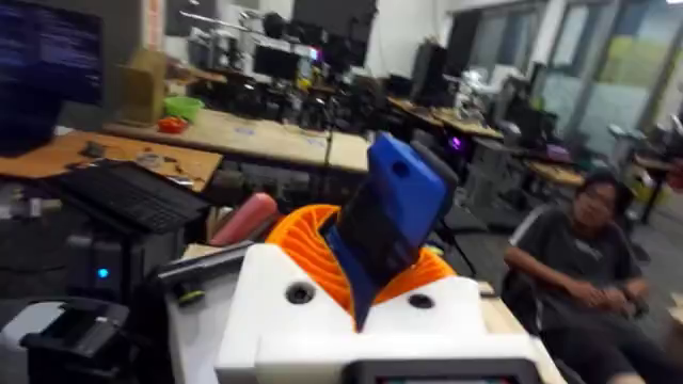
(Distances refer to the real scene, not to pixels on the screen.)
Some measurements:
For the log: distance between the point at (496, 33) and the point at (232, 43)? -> 14.3 feet
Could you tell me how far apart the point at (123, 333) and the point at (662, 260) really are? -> 14.3 feet
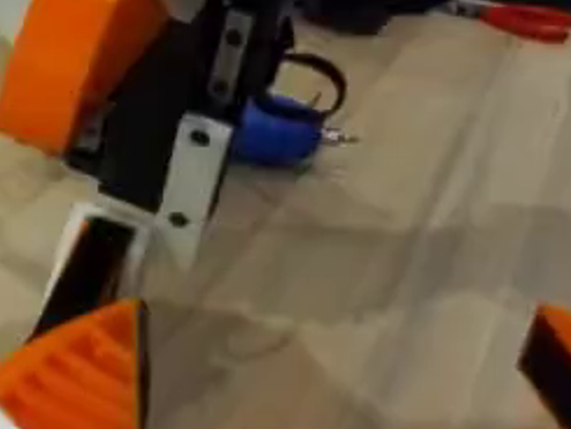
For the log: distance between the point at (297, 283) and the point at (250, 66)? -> 0.7 feet
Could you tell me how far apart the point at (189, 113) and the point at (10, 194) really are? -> 0.9 feet
